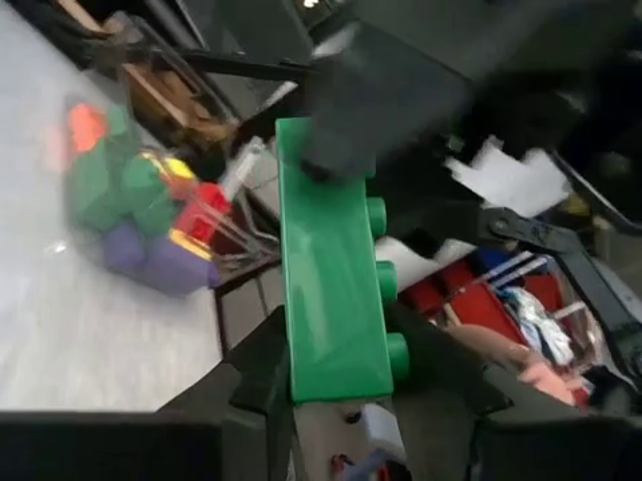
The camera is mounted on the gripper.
**Question:** How do the long green block located at (329,267) and the spot at pixel (72,67) compare, which is closer to the camera?
**Answer:** The nearer one is the long green block located at (329,267).

**Question:** How far is the spot at pixel (369,258) from the long green block located at (329,267) (cm)?
**Answer:** Somewhere around 0.8 cm.

**Question:** Guess how far the spot at pixel (488,430) is from the lens. Give it in cm.
**Answer:** 5.6 cm from the camera.

**Question:** How far from the camera would you say the spot at pixel (72,336) is (cm)?
**Answer:** The depth is 27.6 cm.

